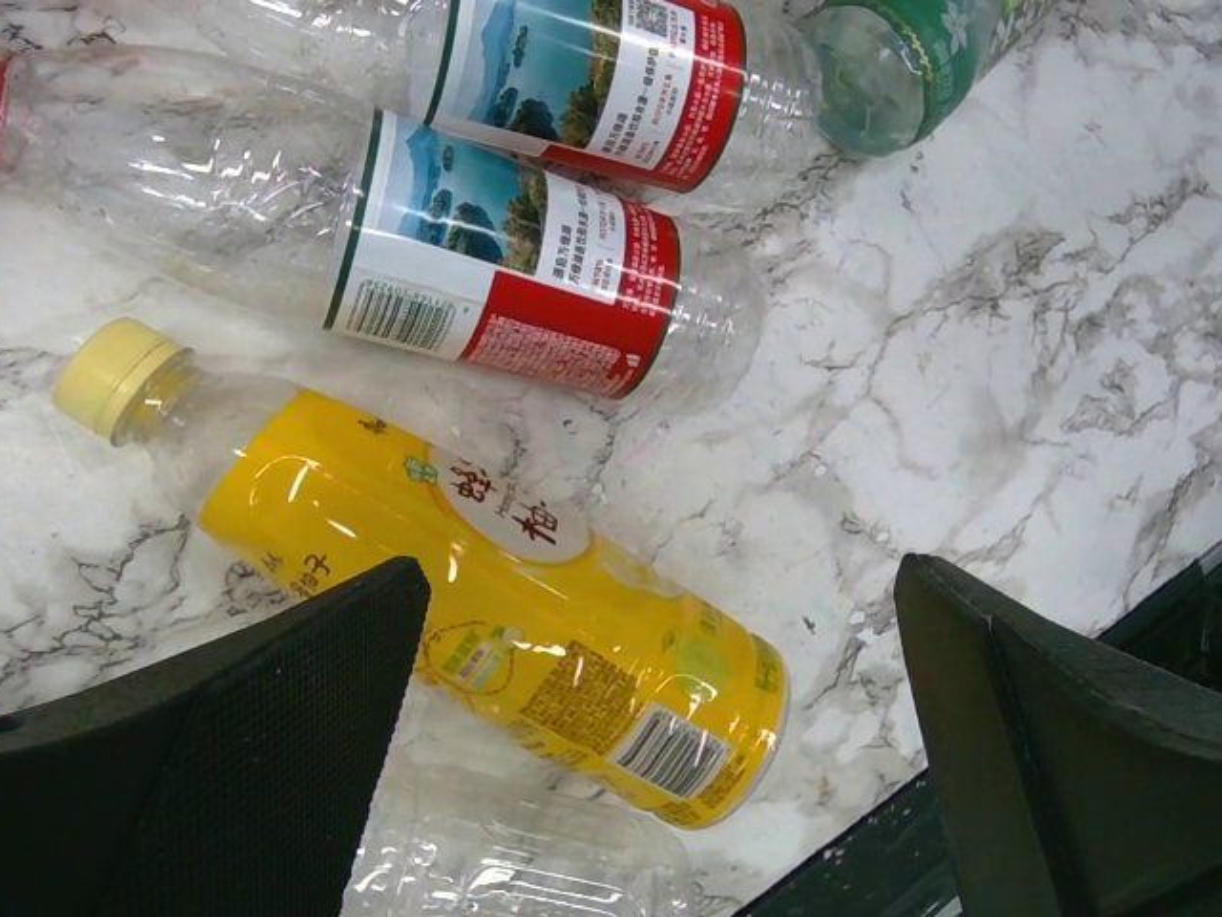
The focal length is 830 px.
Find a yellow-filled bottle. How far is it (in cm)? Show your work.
Pixel: (632, 686)
Edges: (100, 331), (762, 770)
Size in the image = sqrt((762 - 100)**2 + (770 - 331)**2) = 794 px
Actual size ~ 21.7 cm
Depth = focal length * actual size / size in the image = 830 * 21.7 / 794 = 22.7 cm
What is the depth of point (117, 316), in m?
0.23
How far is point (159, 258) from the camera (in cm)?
21.9
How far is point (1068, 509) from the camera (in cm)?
43.3
